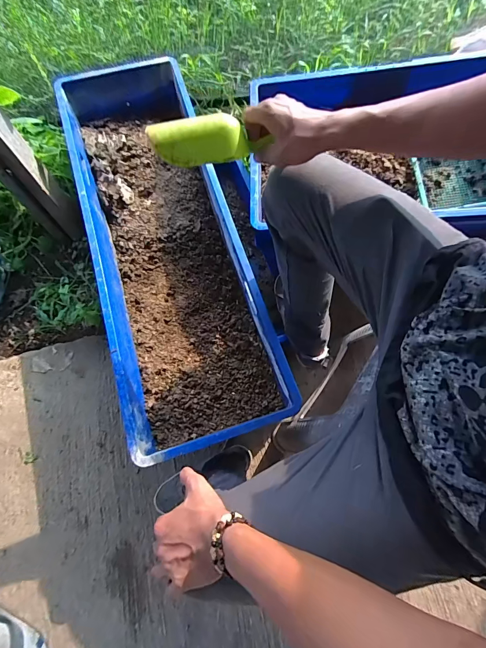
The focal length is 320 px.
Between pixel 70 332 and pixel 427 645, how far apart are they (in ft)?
3.441

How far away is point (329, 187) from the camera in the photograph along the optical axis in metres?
0.461

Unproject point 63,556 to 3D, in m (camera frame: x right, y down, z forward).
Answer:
(-0.458, 0.594, 0.829)

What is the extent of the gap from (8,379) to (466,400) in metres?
1.105

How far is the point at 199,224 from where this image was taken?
0.917 m

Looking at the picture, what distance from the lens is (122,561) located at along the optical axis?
82.3cm

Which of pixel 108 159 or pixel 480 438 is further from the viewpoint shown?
pixel 108 159

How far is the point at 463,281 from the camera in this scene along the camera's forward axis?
14.51 inches

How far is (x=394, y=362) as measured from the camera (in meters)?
0.398

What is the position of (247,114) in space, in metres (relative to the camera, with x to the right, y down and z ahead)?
(0.007, -0.281, 0.437)

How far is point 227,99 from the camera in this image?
3.582ft

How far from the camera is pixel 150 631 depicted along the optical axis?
77.9cm

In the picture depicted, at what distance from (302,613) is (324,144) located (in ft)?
1.548

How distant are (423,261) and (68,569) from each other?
1.048 metres

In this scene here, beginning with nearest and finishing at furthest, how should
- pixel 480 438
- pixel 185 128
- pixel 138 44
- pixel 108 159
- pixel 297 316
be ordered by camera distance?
1. pixel 480 438
2. pixel 185 128
3. pixel 297 316
4. pixel 108 159
5. pixel 138 44

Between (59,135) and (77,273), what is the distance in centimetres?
41.1

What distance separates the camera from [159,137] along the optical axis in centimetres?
43.1

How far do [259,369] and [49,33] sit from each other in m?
1.188

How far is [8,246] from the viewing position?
104.6cm

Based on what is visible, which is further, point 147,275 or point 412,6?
point 412,6

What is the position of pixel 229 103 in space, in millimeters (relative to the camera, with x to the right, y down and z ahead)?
(-46, -750, 1103)

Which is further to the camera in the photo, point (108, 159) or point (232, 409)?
point (108, 159)

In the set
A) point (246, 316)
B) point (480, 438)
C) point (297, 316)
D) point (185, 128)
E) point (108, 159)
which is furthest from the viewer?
point (108, 159)
